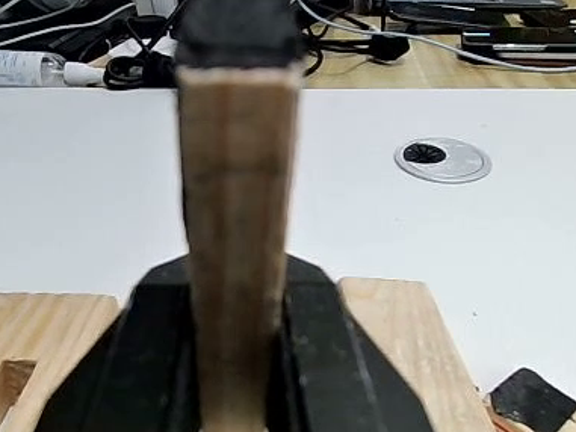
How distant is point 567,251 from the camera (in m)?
0.247

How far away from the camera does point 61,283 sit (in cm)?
22.0

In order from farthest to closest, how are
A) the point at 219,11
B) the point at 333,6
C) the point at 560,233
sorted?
the point at 333,6 > the point at 560,233 > the point at 219,11

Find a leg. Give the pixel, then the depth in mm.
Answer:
[236, 145], 51 mm

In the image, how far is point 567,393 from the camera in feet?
0.592

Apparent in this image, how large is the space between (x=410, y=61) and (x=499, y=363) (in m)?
0.401

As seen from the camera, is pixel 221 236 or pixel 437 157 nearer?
pixel 221 236

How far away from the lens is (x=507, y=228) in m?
0.262

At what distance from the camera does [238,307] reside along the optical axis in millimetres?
62

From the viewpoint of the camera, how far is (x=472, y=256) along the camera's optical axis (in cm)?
24.3

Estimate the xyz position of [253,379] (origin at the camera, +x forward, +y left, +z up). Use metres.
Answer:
(0.070, 0.005, -0.025)

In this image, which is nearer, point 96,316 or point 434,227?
point 96,316

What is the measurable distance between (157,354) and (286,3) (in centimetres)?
4.9

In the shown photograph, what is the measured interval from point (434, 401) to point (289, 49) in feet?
0.448

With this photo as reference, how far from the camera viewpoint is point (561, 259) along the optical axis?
0.242 meters

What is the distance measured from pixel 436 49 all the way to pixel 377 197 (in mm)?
337

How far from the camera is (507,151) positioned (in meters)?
0.331

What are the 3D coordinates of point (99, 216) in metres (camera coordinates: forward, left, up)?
(0.265, 0.114, 0.000)
